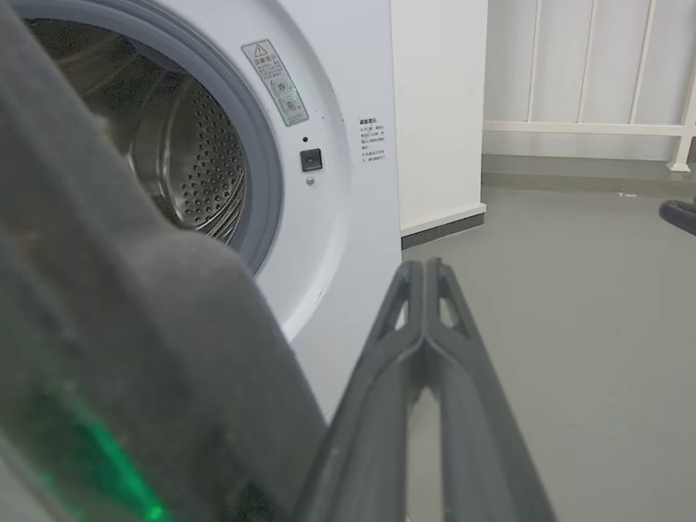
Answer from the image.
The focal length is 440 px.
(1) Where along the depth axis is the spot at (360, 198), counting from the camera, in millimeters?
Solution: around 497 mm
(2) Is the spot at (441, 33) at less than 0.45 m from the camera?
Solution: no
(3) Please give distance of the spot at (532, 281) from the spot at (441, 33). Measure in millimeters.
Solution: around 669 mm
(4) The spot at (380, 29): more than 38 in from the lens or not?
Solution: no
